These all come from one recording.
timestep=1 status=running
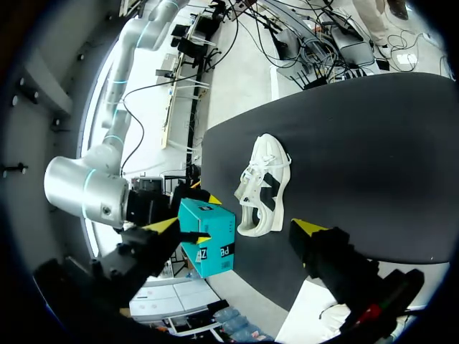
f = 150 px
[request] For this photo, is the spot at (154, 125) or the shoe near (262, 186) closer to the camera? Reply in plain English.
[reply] The shoe near (262, 186), it seems.
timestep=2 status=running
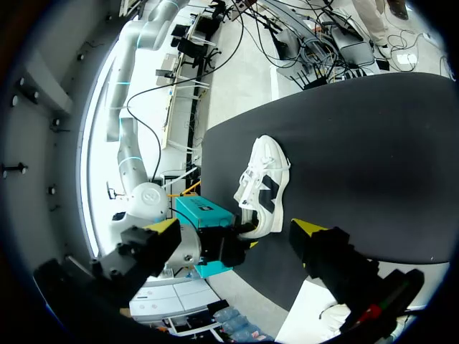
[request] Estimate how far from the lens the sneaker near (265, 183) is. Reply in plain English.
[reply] Depth: 1.2 ft.
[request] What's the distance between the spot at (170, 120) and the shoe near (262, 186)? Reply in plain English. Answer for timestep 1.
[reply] Roughly 8.7 ft.
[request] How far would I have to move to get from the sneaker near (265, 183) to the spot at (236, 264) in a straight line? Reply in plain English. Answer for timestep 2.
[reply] Approximately 0.7 ft.
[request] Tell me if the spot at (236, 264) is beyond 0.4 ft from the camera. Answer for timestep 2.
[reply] yes
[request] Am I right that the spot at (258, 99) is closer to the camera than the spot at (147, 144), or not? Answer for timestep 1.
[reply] yes
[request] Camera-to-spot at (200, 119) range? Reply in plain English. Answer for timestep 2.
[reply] Somewhere near 10.2 ft.
